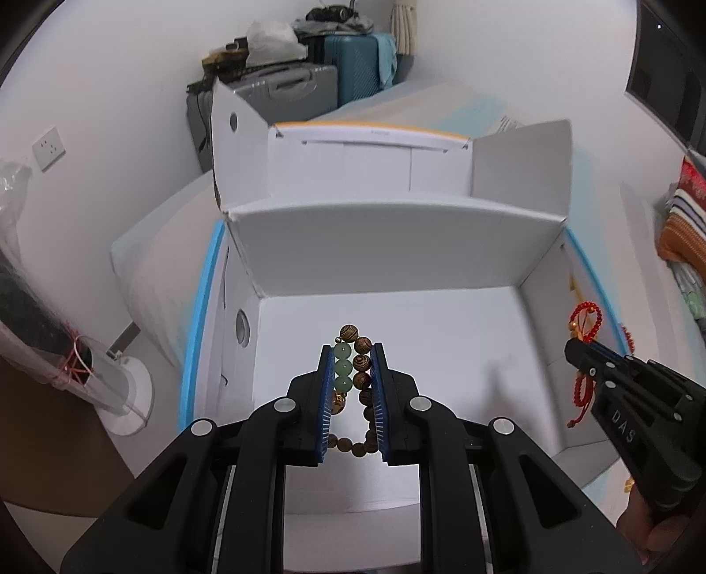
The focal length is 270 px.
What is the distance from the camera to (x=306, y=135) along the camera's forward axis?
0.368 meters

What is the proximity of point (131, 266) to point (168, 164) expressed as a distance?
1.772 ft

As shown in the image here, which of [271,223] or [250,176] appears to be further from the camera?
[250,176]

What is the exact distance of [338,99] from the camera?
31.43 inches

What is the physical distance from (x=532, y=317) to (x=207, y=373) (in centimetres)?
34.9

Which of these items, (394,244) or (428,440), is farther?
(394,244)

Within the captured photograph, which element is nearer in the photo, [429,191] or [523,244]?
[523,244]

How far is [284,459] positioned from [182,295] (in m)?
0.294

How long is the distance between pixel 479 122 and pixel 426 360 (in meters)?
0.876

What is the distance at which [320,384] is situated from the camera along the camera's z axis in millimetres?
93

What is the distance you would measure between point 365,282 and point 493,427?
22.5cm

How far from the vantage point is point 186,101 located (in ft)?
1.802

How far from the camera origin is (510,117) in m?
0.781

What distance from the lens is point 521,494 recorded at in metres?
0.041

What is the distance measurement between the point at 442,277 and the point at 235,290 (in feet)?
0.693

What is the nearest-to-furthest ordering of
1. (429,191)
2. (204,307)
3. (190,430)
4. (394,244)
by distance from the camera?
(190,430) → (204,307) → (394,244) → (429,191)

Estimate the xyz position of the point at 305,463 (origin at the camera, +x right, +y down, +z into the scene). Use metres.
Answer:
(-0.013, 0.050, 0.067)

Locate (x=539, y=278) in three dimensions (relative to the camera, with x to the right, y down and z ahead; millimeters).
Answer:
(228, -15, 272)

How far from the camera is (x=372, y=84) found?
2.776 ft

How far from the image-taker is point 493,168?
354 millimetres

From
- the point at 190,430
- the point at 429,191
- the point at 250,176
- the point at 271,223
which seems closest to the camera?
the point at 190,430

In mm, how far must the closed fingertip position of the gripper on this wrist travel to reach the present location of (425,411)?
59

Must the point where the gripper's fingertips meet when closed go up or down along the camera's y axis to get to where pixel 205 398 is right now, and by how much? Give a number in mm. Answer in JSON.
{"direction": "down", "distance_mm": 29}

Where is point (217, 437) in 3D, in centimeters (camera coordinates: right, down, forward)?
(-4.0, 4.4, 6.6)

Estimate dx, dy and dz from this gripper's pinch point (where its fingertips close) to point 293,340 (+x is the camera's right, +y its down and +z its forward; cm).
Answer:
(-5.7, 1.5, 13.4)

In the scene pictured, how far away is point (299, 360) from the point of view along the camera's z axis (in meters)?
0.253

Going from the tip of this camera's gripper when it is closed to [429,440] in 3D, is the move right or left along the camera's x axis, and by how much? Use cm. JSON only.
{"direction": "right", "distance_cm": 2.2}
